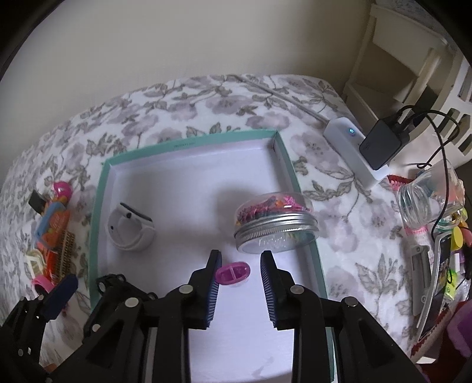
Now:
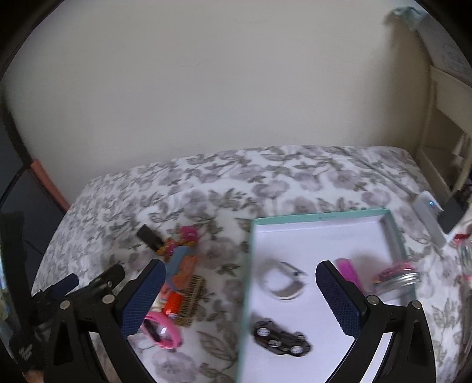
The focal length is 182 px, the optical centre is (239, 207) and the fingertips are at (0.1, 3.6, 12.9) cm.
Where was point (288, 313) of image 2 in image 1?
[137, 264]
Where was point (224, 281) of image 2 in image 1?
[86, 233]
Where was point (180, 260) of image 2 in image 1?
[50, 217]
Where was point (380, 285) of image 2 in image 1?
[238, 228]
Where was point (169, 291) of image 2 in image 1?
[48, 251]
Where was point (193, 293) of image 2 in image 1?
[62, 250]
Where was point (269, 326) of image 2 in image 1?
[111, 281]
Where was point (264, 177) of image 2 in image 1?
[138, 115]
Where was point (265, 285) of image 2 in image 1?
[113, 233]
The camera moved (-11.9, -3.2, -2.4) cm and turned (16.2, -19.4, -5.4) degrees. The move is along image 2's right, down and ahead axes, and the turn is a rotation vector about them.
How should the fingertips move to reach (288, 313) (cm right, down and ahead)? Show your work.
Match in image 1: (137, 264)
Lens distortion: too large to triangulate
Estimated depth ≈ 19.5 cm
Right of the camera ≈ 6.2 cm
Down from the camera ≈ 13.3 cm
Offset = (right, down, depth) − fingertips = (6.2, 13.3, 19.5) − (0.1, 3.6, 12.9) = (6.1, 9.7, 6.6) cm
Is that point where the fingertips would close? no
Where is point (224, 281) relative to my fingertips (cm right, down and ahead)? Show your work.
Match in image 1: (86, 233)
Lens distortion: too large to triangulate
Estimated depth ≈ 24.6 cm
Right of the camera ≈ -2.1 cm
Down from the camera ≈ 10.6 cm
Offset = (right, down, depth) − fingertips = (-2.1, 10.6, 24.6) − (0.1, 3.6, 12.9) = (-2.2, 7.0, 11.7) cm
Is that point where the fingertips would close? no
